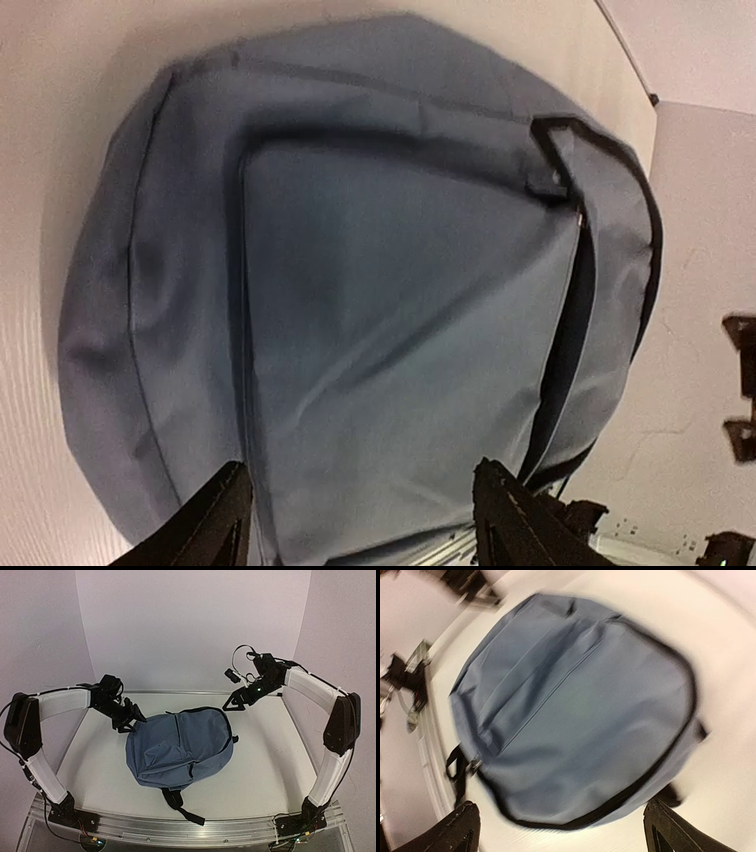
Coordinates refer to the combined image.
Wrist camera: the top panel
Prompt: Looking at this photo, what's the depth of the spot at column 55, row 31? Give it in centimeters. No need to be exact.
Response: It's roughly 11cm from the lens.

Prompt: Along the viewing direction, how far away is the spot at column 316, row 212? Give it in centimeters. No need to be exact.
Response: Roughly 15cm from the viewpoint.

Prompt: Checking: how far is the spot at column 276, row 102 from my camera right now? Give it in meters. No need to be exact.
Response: Estimated at 0.16m.

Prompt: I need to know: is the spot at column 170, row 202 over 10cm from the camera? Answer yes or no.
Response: yes

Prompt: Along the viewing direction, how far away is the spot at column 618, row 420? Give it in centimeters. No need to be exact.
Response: It's 67cm away.

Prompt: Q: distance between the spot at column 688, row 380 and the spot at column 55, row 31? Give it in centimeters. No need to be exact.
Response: About 91cm, straight-line.

